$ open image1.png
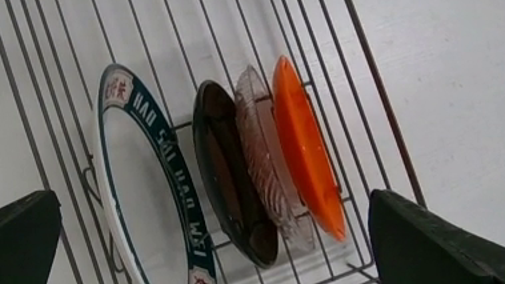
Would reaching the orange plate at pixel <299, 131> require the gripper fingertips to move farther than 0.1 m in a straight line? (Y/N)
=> Y.
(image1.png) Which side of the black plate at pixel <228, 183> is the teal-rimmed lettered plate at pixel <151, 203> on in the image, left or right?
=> Left.
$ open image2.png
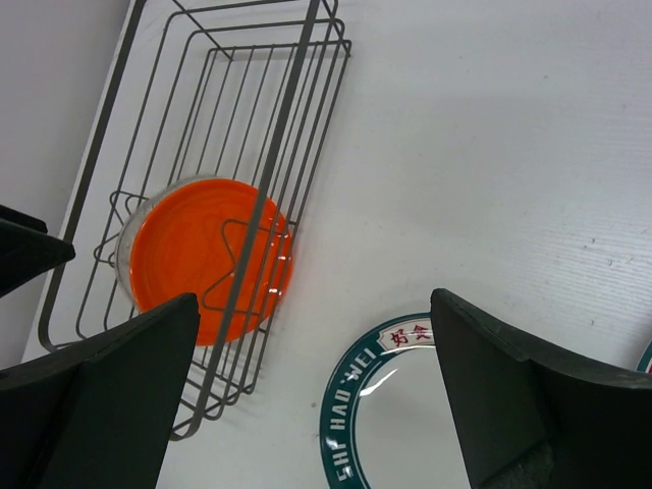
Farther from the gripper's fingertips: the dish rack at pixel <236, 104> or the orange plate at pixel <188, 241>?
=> The dish rack.
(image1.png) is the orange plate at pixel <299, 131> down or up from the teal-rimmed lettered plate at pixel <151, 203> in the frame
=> Up.
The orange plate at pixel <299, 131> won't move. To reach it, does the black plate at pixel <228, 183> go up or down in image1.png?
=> Up.
